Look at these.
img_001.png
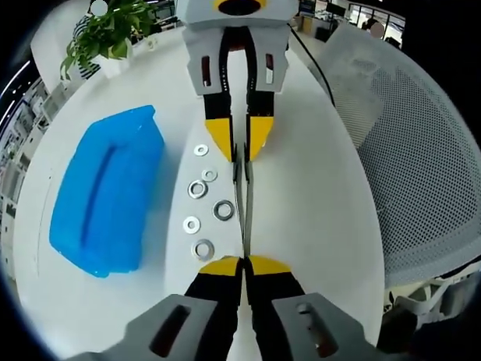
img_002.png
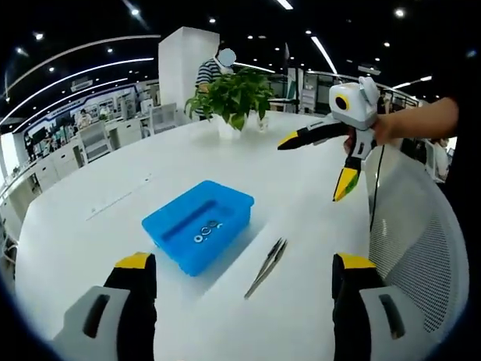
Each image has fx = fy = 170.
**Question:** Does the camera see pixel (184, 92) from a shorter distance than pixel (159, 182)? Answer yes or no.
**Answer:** no

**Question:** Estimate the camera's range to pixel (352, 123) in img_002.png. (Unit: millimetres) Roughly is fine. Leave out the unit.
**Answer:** 208

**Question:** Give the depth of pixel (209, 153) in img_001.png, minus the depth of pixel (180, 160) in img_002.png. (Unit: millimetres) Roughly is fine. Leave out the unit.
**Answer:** -399

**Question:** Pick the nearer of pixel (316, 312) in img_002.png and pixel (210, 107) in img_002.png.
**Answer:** pixel (316, 312) in img_002.png

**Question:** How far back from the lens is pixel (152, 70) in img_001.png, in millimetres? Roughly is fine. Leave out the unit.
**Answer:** 332

